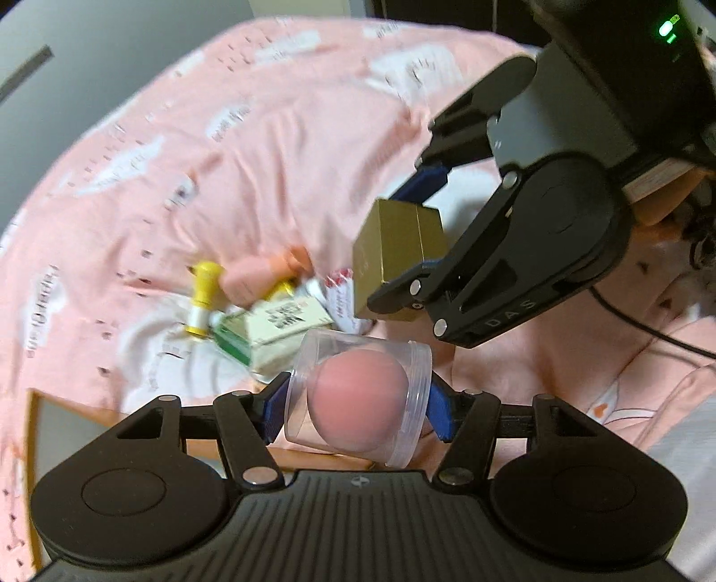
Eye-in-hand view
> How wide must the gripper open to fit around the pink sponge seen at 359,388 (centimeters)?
3.6 centimeters
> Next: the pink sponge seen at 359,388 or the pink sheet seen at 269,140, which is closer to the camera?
the pink sponge
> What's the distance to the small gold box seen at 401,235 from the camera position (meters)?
0.169 meters
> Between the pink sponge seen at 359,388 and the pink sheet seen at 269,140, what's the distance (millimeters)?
328 millimeters
